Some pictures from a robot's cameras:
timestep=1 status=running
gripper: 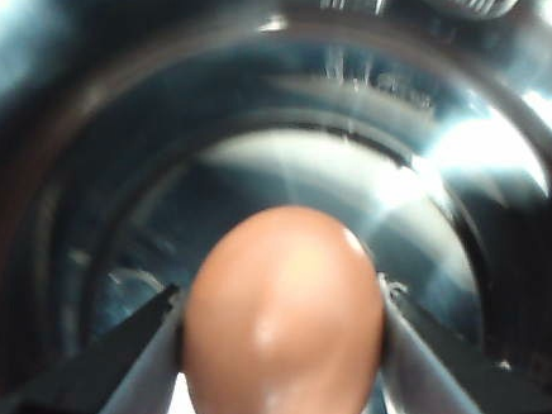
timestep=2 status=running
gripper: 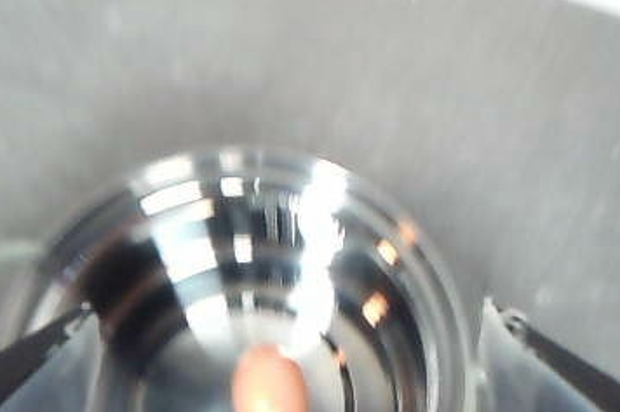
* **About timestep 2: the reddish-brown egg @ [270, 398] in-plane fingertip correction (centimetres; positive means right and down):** [-1.8, 20.2]
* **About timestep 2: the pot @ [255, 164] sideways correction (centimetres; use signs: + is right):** -2.7
